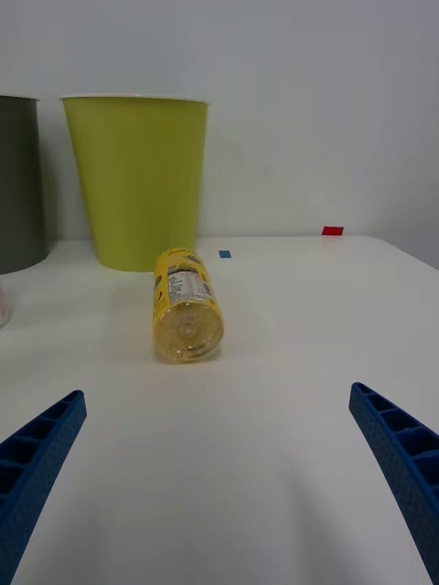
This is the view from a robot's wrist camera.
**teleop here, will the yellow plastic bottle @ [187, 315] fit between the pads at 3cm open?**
no

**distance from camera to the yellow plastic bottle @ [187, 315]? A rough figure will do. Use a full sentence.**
The distance from the camera to the yellow plastic bottle @ [187, 315] comes out to 31cm.

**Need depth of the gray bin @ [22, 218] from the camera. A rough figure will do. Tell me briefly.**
From the lens, the gray bin @ [22, 218] is about 50cm away.

